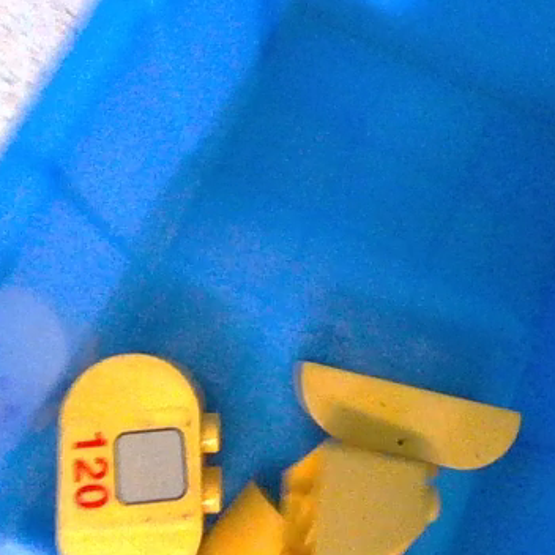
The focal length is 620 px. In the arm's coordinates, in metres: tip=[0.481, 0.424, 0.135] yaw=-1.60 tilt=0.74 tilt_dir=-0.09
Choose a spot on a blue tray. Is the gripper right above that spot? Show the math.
Blue tray: at (393, 119)
Going straight down, the gripper lands at: (258, 418)
Gap right in the picture ≈ 0.050 m
Gap up in the picture ≈ 0.104 m
Picture right, in the arm's axes = (cos(yaw), sin(yaw)) = (cos(-1.60), sin(-1.60)) = (-0.029, -1.000)
Picture up, in the arm's axes = (-sin(yaw), cos(yaw)) = (1.000, -0.029)
Move = gap right · picture right + gap up · picture up = 0.050 · (-0.029, -1.000) + 0.104 · (1.000, -0.029) = (0.103, -0.053) m
Target = tip + move = (0.481, 0.424) + (0.103, -0.053) = (0.584, 0.371) m
Length of the move = √(0.103² + (-0.053)²) = 0.116 m
Lined up (within 0.02 m)? 0.116 ≥ 0.02, so no
